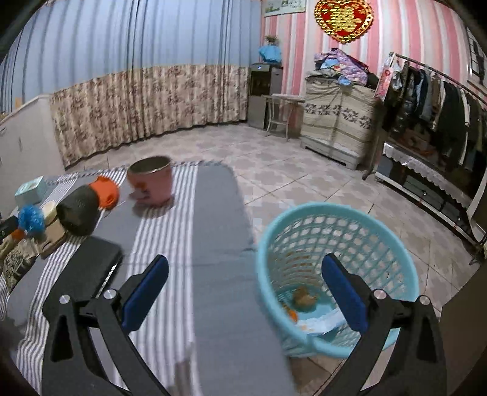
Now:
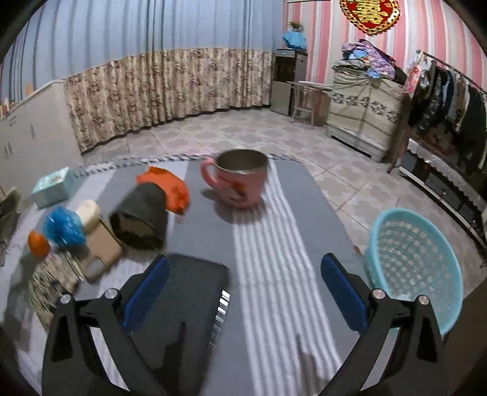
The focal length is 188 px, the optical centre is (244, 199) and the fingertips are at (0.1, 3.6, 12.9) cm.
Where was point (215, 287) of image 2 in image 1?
[106, 261]
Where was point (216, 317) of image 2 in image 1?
[103, 284]
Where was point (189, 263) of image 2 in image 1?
[94, 242]
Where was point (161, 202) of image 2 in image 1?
[91, 199]
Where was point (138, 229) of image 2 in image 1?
[74, 220]
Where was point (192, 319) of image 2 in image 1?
[86, 282]
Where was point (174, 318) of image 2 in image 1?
[74, 280]
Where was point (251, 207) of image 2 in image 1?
[161, 205]
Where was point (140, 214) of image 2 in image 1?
[74, 208]
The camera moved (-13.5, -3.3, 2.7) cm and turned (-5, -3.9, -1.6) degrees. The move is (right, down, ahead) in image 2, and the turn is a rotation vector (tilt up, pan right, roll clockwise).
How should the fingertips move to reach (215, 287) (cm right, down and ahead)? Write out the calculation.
Same point in image 1: (106, 261)
Lens distortion: too large to triangulate
Depth ≈ 17.2 cm
Right of the camera ≈ -2.9 cm
Down from the camera ≈ 8.7 cm
Offset = (right, down, depth) - fingertips = (-2.9, 8.7, 17.2) - (0.1, 3.6, 12.9) = (-3.0, 5.1, 4.3) cm
Between the fingers? no
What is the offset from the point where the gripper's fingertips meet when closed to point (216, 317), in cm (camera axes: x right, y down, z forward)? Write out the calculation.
Same point in image 1: (103, 284)
Lens distortion: too large to triangulate
Depth ≈ 15.5 cm
Right of the camera ≈ -2.7 cm
Down from the camera ≈ 11.3 cm
Offset = (right, down, depth) - fingertips = (-2.7, 11.3, 15.5) - (0.1, 3.6, 12.9) = (-2.8, 7.7, 2.6) cm
Between the fingers? no
